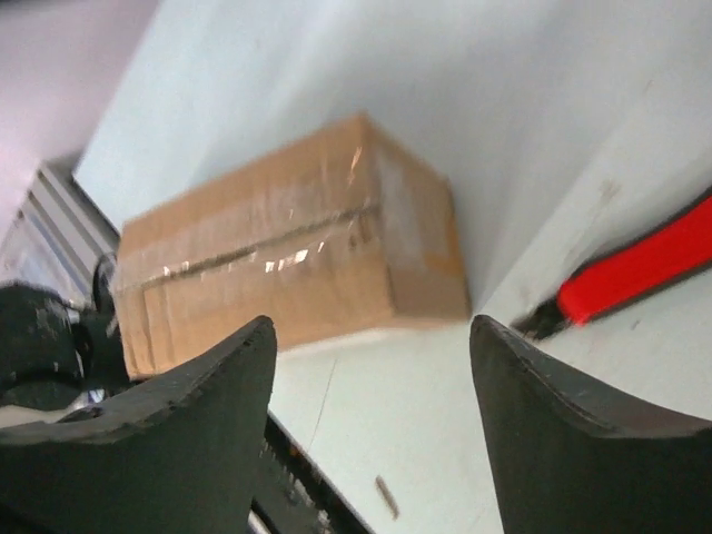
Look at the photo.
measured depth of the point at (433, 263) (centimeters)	26.0
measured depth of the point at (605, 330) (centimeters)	26.6
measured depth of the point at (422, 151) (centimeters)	34.0
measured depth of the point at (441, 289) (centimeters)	26.5
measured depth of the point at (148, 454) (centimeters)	6.9
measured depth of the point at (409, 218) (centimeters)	24.1
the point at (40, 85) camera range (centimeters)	55.7
